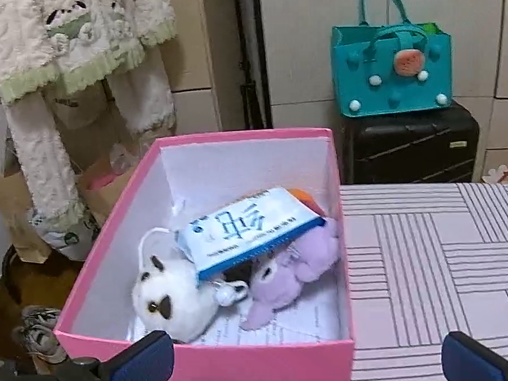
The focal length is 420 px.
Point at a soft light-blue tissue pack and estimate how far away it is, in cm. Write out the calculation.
Position in the image: (269, 218)
Endpoints: (186, 255), (302, 203)
Span in the image = sqrt((302 - 186)^2 + (255 - 203)^2) = 127 px
True span ≈ 11.5 cm
Distance from the camera = focal length * true span / span in the image = 420 * 11.5 / 127 = 38.0 cm
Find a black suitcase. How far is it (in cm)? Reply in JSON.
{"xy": [422, 144], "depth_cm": 101.9}
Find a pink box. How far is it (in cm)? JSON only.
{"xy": [184, 178], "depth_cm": 49.8}
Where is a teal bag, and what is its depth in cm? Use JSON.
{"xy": [390, 68], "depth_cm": 94.4}
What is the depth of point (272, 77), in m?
1.116
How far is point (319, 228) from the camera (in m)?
0.370
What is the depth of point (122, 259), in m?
0.366
